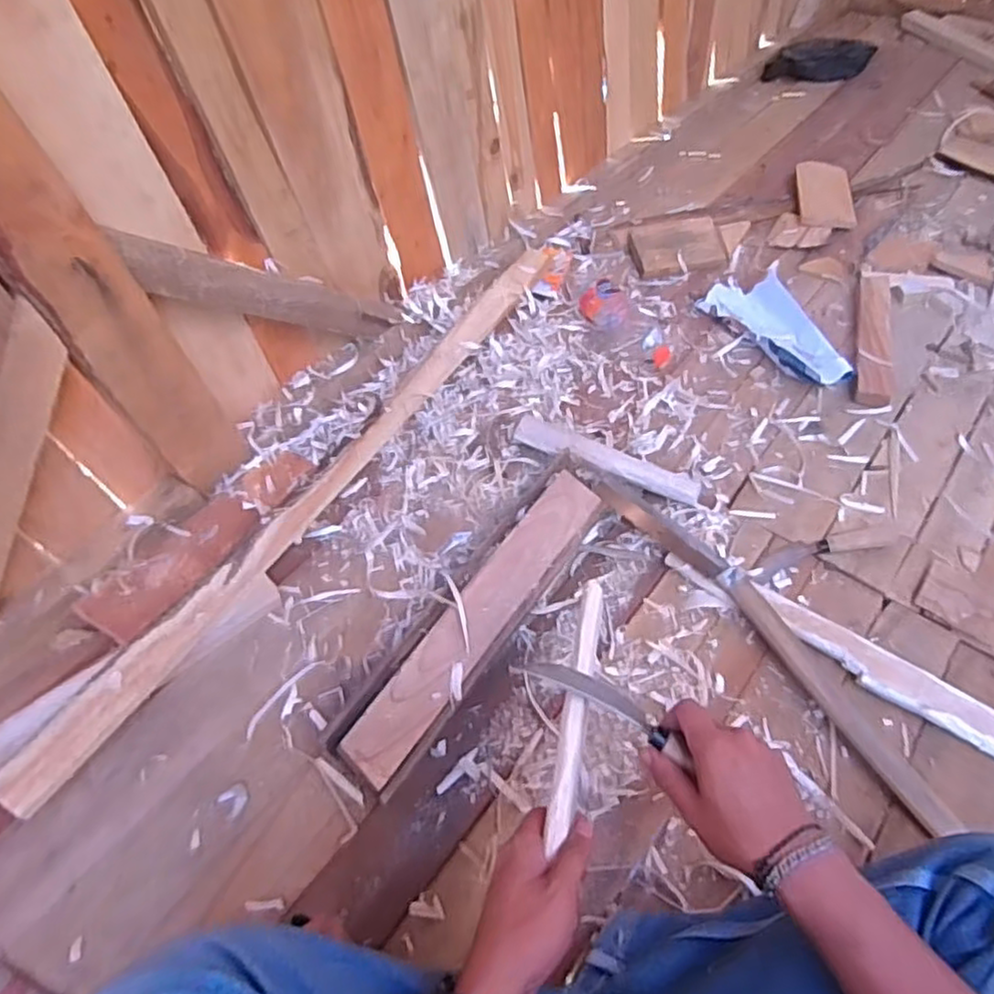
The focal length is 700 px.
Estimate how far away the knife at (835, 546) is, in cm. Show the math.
Edge pixels: (748, 572), (898, 527)
Real size across the line of sight ≈ 19.4 cm
Apparent size = √((898 - 748)² + (572 - 527)²) = 157 px
Distance = focal length · real size / apparent size = 700 · 19.4 / 157 = 86.5 cm
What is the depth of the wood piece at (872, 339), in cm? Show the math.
Edge pixels: (874, 272), (874, 408)
Real size across the line of sight ≈ 21.4 cm
Apparent size = 408 - 272 = 136 px
Distance = focal length · real size / apparent size = 700 · 21.4 / 136 = 110.1 cm
